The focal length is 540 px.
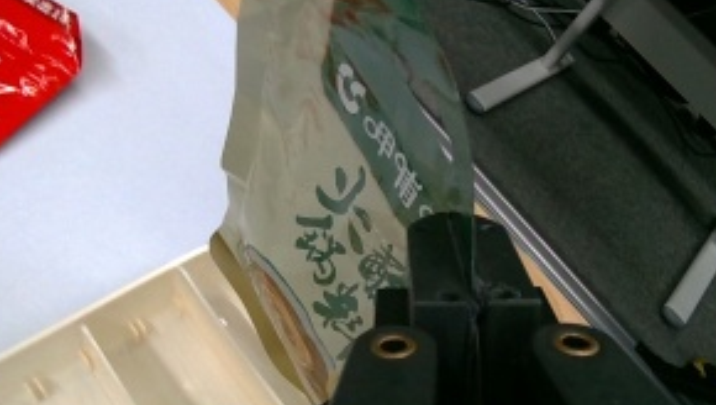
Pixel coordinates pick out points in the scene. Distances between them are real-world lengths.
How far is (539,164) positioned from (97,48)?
1306mm

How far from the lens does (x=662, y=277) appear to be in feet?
4.71

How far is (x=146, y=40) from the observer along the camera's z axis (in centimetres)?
40.3

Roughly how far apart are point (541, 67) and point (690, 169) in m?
0.63

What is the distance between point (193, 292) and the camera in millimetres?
268

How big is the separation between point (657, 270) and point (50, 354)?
1.55 metres

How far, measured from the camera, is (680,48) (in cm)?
139.4

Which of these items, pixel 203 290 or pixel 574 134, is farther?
pixel 574 134

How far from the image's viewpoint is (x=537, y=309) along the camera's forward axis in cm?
7.7

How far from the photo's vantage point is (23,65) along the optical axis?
1.137ft

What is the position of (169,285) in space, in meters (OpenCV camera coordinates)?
(-0.096, 0.043, 0.283)

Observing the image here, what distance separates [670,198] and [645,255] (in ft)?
0.93

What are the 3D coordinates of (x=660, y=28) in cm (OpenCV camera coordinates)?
(82.6, -47.7, 140.6)

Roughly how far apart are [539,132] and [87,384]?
1477 millimetres

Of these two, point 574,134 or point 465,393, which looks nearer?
point 465,393

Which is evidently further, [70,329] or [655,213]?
[655,213]

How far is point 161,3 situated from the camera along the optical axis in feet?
1.40

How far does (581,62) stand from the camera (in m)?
1.80

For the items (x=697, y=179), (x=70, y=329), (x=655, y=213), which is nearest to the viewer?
(x=70, y=329)

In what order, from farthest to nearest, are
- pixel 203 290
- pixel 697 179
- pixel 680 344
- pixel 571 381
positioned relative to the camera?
pixel 697 179, pixel 680 344, pixel 203 290, pixel 571 381

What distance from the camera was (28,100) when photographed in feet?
1.12

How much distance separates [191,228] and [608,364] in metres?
0.31

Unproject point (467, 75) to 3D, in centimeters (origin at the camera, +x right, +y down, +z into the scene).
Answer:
(32.6, -37.5, 157.2)
